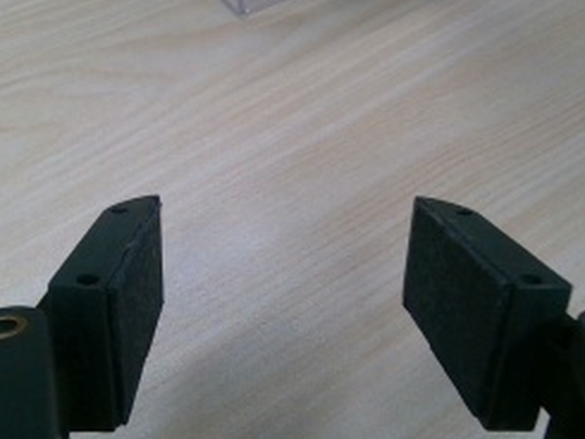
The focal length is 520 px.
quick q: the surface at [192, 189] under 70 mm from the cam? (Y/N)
N
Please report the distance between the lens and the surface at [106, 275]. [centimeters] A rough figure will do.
7 cm
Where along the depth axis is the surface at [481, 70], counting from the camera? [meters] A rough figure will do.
0.19 m
